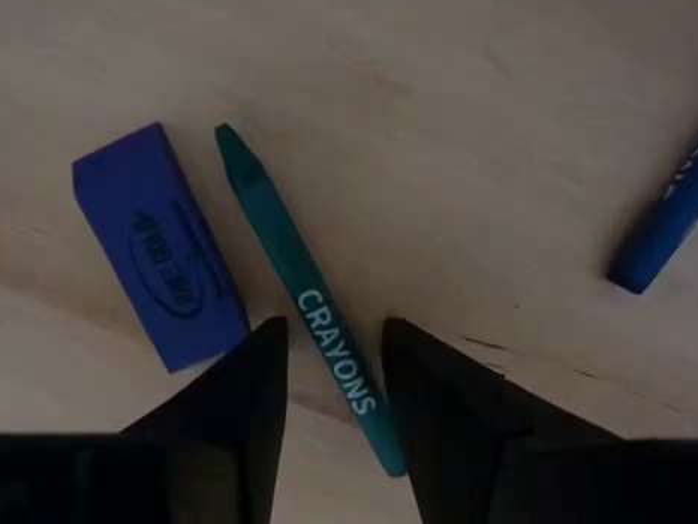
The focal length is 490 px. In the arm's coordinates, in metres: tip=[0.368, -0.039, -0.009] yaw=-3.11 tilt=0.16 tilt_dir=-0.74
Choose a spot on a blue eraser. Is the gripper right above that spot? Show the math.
Blue eraser: at (156, 270)
Where the gripper would land: (345, 343)
Gap right in the picture ~ -0.039 m
Gap up in the picture ~ 0.017 m
Picture right, in the arm's axes = (cos(yaw), sin(yaw)) = (cos(-3.11), sin(-3.11)) = (-1.000, -0.032)
Picture up, in the arm's axes = (-sin(yaw), cos(yaw)) = (0.032, -1.000)
Move = gap right * picture right + gap up * picture up = -0.039 * (-1.000, -0.032) + 0.017 * (0.032, -1.000) = (0.040, -0.016) m
Target = tip + move = (0.368, -0.039) + (0.040, -0.016) = (0.408, -0.055) m
Distance to move = sqrt(0.040**2 + (-0.016)**2) = 0.043 m
Lined up (within 0.02 m)? 0.043 >= 0.02, so no
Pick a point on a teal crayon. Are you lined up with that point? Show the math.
Teal crayon: at (315, 304)
Where the gripper would land: (345, 343)
Gap right in the picture ~ -0.007 m
Gap up in the picture ~ 0.010 m
Picture right, in the arm's axes = (cos(yaw), sin(yaw)) = (cos(-3.11), sin(-3.11)) = (-1.000, -0.032)
Picture up, in the arm's axes = (-sin(yaw), cos(yaw)) = (0.032, -1.000)
Move = gap right * picture right + gap up * picture up = -0.007 * (-1.000, -0.032) + 0.010 * (0.032, -1.000) = (0.007, -0.010) m
Target = tip + move = (0.368, -0.039) + (0.007, -0.010) = (0.375, -0.049) m
Distance to move = sqrt(0.007**2 + (-0.010)**2) = 0.012 m
Lined up (within 0.02 m)? 0.012 < 0.02, so yes
